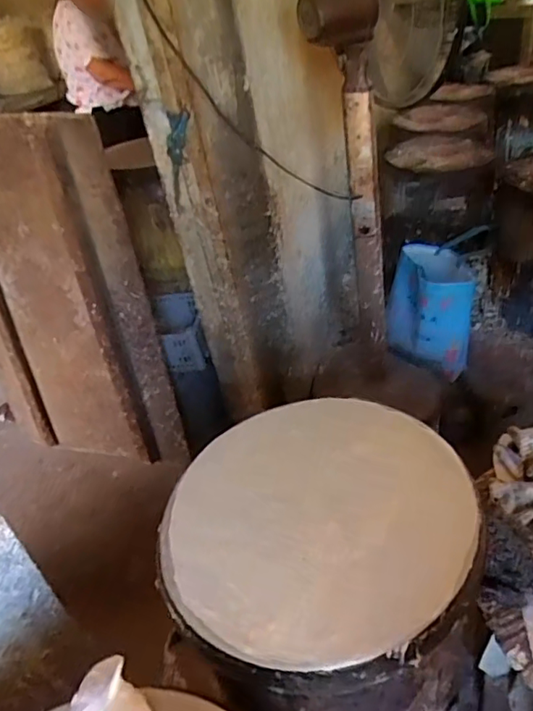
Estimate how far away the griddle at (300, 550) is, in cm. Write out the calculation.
Endpoints: (159, 535), (478, 535)
Real size ≈ 39.4 cm
Apparent size = 478 - 159 = 319 px
Focal length ≈ 550 px
Depth = focal length × real size / apparent size = 550 × 39.4 / 319 = 67.9 cm
